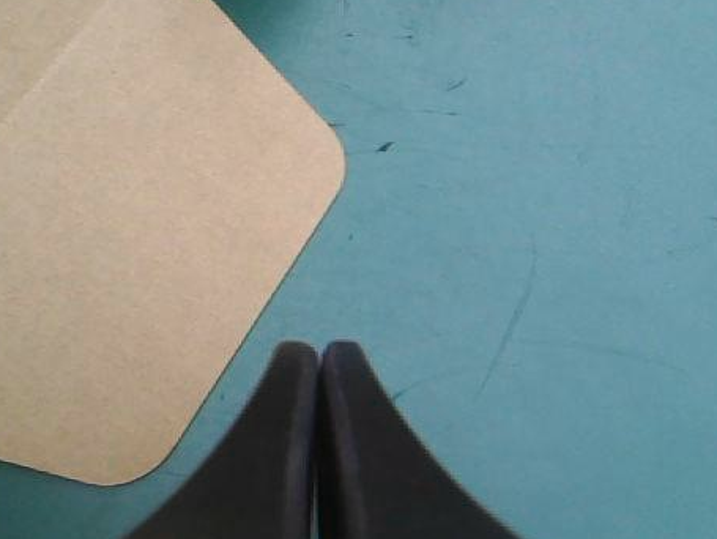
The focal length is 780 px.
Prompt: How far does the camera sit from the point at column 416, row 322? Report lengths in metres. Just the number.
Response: 0.227

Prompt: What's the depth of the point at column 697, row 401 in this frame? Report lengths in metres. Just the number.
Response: 0.230

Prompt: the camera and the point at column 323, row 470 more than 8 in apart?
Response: nope

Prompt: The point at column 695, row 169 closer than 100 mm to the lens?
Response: nope

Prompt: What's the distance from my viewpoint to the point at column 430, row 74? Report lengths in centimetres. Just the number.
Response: 25.0

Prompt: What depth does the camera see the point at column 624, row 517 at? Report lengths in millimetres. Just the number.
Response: 219

